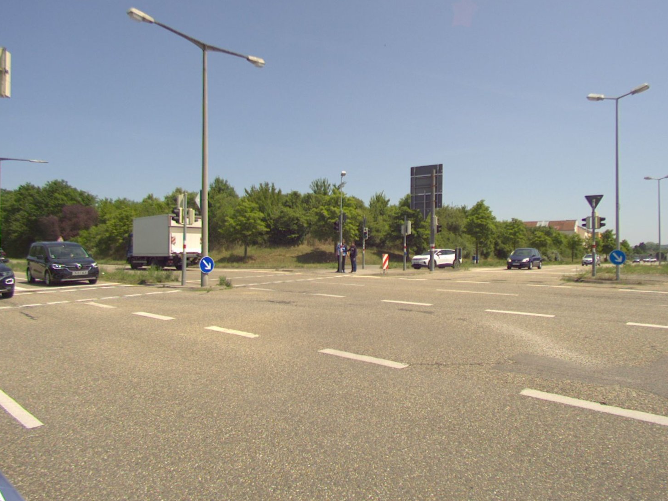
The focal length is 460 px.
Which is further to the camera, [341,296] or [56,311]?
[341,296]

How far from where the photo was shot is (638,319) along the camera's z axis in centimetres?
880

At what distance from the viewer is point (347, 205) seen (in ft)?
148

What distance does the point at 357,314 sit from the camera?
9913 mm

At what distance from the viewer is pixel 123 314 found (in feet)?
34.9

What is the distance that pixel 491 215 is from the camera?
44.5 metres

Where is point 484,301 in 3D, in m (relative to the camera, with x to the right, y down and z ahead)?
(3.99, 1.32, 11.99)

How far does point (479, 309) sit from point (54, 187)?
3354 inches

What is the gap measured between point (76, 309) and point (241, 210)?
33749 millimetres

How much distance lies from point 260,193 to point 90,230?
27.9m

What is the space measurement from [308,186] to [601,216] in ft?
130

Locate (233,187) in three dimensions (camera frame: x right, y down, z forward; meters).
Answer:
(-13.65, -8.29, 62.24)

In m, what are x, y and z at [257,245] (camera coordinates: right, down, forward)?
(-8.35, -0.59, 50.20)

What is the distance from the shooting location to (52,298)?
14.4 meters

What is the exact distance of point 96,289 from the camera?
682 inches

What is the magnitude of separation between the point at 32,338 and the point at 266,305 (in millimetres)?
5173

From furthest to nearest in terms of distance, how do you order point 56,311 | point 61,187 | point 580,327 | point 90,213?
point 61,187, point 90,213, point 56,311, point 580,327

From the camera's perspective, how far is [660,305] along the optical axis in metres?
10.8

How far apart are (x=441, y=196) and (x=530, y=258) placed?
31.7 feet

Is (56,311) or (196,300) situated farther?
(196,300)

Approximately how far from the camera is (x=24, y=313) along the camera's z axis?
36.5ft

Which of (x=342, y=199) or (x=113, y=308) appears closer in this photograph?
(x=113, y=308)

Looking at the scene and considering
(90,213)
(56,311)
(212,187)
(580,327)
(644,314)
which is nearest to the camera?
(580,327)
